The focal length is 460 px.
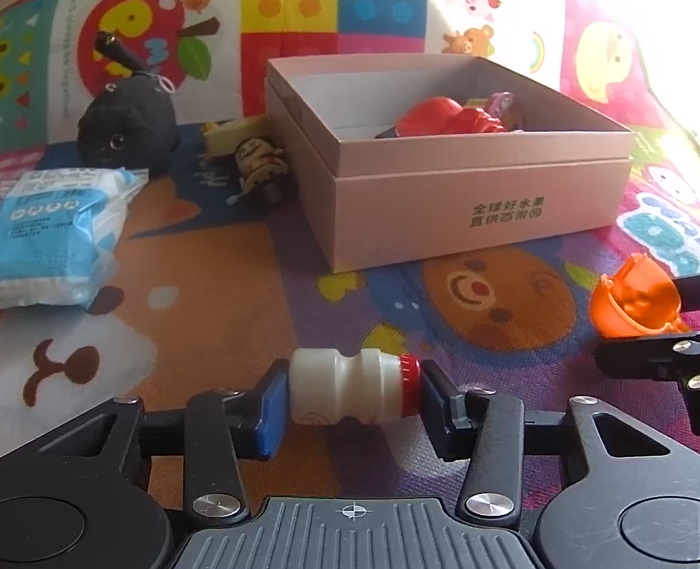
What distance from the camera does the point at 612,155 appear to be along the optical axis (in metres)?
0.243

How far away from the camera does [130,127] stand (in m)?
0.271

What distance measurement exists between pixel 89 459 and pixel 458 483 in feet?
0.390

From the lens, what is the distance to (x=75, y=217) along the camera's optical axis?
192mm

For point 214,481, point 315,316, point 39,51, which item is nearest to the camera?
point 214,481

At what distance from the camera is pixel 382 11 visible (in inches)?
16.85

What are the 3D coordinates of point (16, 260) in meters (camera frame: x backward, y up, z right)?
(-0.174, 0.009, -0.154)

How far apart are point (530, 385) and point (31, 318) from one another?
239 millimetres

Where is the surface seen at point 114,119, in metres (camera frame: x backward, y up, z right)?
(-0.267, 0.108, -0.159)

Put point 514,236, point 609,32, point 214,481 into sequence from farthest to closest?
point 609,32 > point 514,236 > point 214,481

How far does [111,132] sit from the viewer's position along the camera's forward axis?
10.56 inches

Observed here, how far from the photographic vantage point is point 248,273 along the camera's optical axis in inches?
9.11

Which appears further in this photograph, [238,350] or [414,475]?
[238,350]

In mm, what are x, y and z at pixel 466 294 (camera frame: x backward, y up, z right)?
(-225, -5, 58)

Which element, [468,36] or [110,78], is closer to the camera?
[110,78]

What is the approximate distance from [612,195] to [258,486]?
0.868ft

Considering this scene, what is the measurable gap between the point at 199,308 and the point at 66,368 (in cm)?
7.0

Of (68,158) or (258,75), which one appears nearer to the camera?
(68,158)

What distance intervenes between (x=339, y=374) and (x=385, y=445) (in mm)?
40

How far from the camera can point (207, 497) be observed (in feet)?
0.213

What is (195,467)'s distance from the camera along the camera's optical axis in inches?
2.82

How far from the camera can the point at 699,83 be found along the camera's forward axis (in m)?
1.396

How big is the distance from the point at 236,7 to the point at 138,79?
0.526ft
